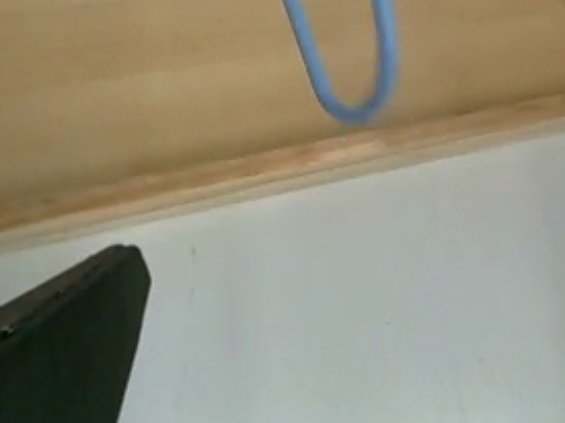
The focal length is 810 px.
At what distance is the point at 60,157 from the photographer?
51.8 centimetres

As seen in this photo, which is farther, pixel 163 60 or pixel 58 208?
pixel 163 60

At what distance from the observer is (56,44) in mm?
539

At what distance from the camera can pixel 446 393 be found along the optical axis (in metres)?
0.525

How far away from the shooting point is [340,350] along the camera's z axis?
1.715 ft

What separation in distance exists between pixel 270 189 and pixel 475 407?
197mm

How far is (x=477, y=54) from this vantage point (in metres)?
0.587

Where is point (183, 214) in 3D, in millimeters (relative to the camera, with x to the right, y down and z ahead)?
(-62, 1, 529)

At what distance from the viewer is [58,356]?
116mm

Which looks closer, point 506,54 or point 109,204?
point 109,204

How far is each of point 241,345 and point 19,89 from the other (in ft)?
0.703

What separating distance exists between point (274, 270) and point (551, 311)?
0.651ft

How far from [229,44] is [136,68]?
0.065 metres

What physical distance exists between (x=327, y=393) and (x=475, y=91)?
0.791ft

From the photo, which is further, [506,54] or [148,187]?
[506,54]

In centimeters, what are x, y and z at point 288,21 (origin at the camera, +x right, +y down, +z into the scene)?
(0.5, -13.5, 56.9)

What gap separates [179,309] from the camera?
51.4cm

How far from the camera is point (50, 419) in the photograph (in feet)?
0.374

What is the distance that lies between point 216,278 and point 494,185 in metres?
0.210

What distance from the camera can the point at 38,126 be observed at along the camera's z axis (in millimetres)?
522

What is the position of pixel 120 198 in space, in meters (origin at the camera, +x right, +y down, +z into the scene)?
(-0.094, -0.008, 0.487)
